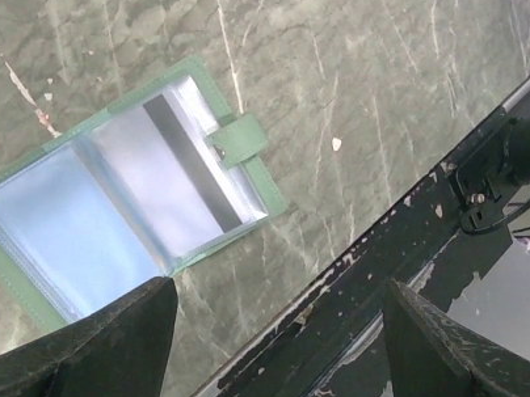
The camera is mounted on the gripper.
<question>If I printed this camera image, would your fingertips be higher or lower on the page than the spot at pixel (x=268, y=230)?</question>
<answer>In the camera image, the fingertips appear lower than the spot at pixel (x=268, y=230).</answer>
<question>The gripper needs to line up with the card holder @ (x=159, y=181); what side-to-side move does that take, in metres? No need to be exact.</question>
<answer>Just about 0.08 metres left.</answer>
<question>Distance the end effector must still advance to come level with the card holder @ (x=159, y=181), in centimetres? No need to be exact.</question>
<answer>Roughly 12 centimetres ahead of the tips.</answer>
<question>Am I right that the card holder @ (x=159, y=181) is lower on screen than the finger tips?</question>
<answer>No.</answer>
